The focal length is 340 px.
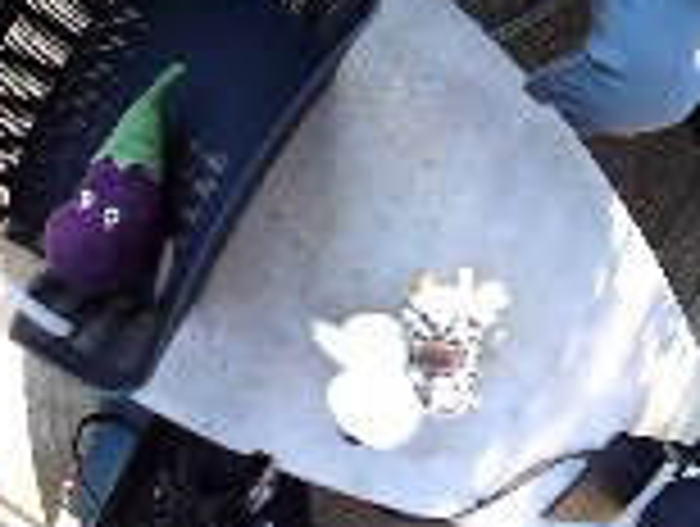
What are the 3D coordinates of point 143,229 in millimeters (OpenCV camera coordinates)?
(-189, -34, 292)

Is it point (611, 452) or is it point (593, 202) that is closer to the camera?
point (593, 202)

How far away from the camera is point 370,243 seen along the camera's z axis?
0.364m

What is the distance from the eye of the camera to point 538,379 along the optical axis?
43.6cm

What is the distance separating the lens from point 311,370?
389mm

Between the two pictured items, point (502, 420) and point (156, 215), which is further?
point (502, 420)

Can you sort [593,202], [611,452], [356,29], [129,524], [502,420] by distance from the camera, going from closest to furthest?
[356,29] < [129,524] < [593,202] < [502,420] < [611,452]

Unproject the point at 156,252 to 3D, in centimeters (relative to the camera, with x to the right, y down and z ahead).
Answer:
(-19.9, -1.5, 33.5)

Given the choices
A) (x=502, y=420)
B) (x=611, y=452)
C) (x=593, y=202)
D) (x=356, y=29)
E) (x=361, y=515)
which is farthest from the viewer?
(x=361, y=515)

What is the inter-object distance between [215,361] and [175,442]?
199 millimetres

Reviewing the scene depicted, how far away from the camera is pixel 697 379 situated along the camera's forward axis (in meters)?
0.528

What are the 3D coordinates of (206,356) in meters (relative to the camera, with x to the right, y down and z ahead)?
(-0.164, 0.101, 0.371)

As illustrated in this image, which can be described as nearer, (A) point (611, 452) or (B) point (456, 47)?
(B) point (456, 47)

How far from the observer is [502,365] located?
0.421 m

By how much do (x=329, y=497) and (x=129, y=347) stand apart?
1.036 m

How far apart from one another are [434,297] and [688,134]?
146.3 centimetres

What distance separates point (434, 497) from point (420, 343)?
0.333 m

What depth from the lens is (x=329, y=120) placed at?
33.4cm

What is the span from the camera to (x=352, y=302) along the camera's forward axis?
376mm

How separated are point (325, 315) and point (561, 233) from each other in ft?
1.048

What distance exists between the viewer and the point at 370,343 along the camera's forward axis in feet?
1.068

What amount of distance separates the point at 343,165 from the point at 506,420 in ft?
1.384

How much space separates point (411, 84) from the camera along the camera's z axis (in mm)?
338
